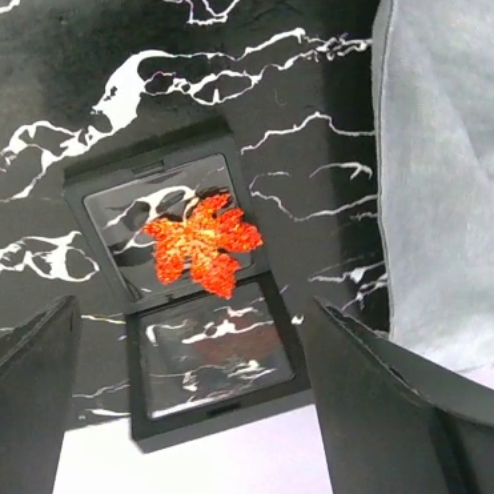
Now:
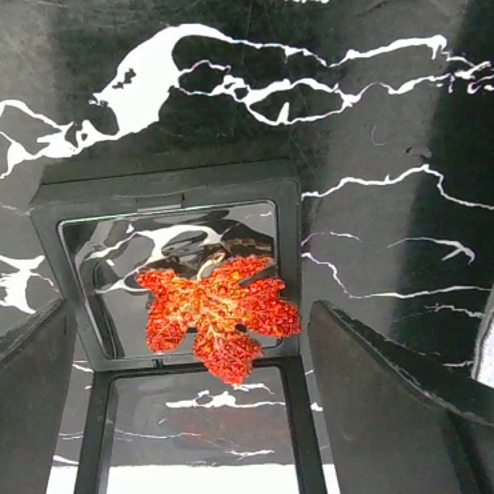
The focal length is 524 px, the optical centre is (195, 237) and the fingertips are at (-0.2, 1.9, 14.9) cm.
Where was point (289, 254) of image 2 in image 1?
[242, 191]
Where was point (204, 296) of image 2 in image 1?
[190, 231]
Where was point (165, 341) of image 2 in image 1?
[171, 271]
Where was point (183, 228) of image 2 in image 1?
[167, 190]
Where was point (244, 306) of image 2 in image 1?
[219, 233]
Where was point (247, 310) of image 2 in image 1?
[222, 235]
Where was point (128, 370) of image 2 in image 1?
[150, 309]
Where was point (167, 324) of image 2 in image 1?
[169, 257]
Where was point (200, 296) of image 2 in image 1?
[188, 232]
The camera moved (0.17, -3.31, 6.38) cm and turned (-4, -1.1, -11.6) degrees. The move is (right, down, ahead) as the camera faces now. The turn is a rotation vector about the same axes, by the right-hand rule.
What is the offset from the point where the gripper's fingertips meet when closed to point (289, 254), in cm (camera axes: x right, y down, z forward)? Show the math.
Match in image 1: (242, 191)
Lens distortion: small
Corrected for the turn = (242, 191) rotated by (4, 1.1, 11.6) degrees = (265, 166)
Parallax in y = 166 - 254 = -88 px
Pixels from centre = 166 - 237 = -71 px
Depth = (focal length * move down - pixels from centre * move ahead) / parallax = (524 * (-3.31) - (-71) * 6.38) / (-88) = (-1734.44 - (-452.98)) / (-88) = -1281.46 / (-88) = 14.6 cm
Right of the camera = (x - centre x) * depth / focal length = (289 - 195) * 14.6 / 524 = 2.6 cm
Down from the camera = (y - centre y) * depth / focal length = (254 - 237) * 14.6 / 524 = 0.5 cm
Offset = (right, down, depth) - fingertips = (2.6, 0.5, 14.6) - (-0.2, 1.9, 14.9) = (2.8, -1.4, -0.3) cm
Between the fingers? maybe
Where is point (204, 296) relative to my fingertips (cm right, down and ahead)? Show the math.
Match in image 1: (190, 231)
Lens distortion: small
Corrected for the turn = (190, 231) rotated by (4, 1.1, 11.6) degrees = (205, 195)
Parallax in y = 195 - 296 = -101 px
Pixels from centre = 195 - 237 = -42 px
Depth = (focal length * move down - pixels from centre * move ahead) / parallax = (524 * (-3.31) - (-42) * 6.38) / (-101) = (-1734.44 - (-267.96)) / (-101) = -1466.48 / (-101) = 14.5 cm
Right of the camera = (x - centre x) * depth / focal length = (204 - 195) * 14.5 / 524 = 0.2 cm
Down from the camera = (y - centre y) * depth / focal length = (296 - 237) * 14.5 / 524 = 1.6 cm
Offset = (right, down, depth) - fingertips = (0.2, 1.6, 14.5) - (-0.2, 1.9, 14.9) = (0.4, -0.3, -0.4) cm
Between the fingers? yes
